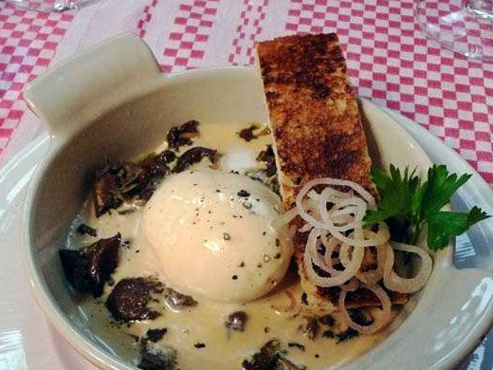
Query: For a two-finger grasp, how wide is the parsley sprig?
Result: roughly 4 cm
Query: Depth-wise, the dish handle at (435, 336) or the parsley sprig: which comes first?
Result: the dish handle
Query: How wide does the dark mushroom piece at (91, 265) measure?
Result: roughly 2 cm
